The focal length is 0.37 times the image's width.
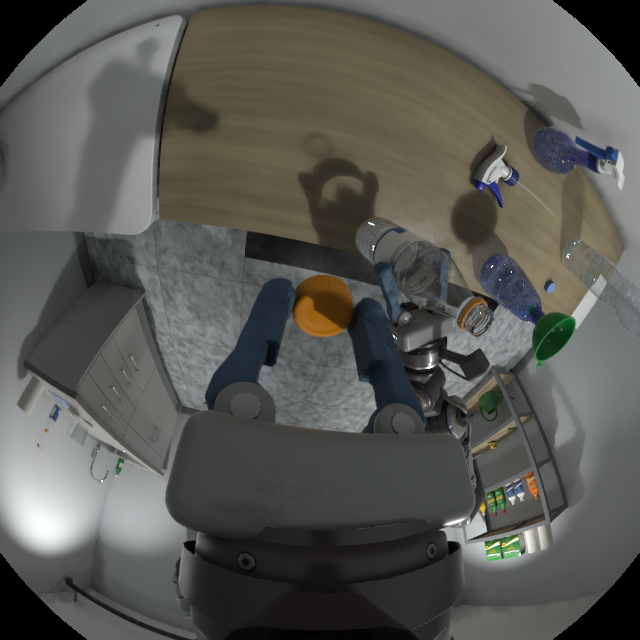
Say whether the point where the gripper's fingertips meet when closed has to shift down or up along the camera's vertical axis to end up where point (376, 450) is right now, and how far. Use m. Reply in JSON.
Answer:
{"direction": "down", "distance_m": 0.036}

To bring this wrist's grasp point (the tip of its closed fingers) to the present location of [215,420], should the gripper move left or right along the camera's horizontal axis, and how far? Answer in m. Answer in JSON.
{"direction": "left", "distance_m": 0.023}

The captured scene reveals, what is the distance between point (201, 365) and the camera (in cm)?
185.6

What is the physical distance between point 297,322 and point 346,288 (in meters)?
0.03

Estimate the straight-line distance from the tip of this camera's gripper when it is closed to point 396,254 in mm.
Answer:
144

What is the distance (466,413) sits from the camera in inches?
10.79

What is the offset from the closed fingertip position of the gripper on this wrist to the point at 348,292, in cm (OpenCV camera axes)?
(1.3, -0.7, -0.6)

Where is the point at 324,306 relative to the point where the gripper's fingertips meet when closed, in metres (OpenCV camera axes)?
(0.001, 0.000, -0.010)

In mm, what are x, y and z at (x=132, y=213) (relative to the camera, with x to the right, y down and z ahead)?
(-342, -194, 309)

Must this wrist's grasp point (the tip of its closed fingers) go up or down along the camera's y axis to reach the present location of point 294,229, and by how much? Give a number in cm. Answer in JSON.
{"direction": "up", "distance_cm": 13.7}

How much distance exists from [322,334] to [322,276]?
3.0 cm

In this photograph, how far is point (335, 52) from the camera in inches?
6.87

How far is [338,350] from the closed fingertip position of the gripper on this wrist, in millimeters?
1598

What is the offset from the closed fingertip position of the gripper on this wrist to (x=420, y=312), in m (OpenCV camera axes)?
(0.124, -0.003, 0.155)

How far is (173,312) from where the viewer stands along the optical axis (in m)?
1.49

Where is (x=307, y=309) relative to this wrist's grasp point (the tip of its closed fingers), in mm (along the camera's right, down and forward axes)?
(-7, 2, -8)

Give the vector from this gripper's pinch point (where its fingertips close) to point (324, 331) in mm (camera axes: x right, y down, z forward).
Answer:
(1, 13, 1)

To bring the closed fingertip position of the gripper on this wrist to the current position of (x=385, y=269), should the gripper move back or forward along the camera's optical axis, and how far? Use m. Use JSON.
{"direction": "forward", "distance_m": 0.104}

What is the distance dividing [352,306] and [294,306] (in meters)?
0.03

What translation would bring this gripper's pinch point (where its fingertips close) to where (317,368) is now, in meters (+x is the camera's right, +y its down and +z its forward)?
(-0.021, 0.385, 1.711)
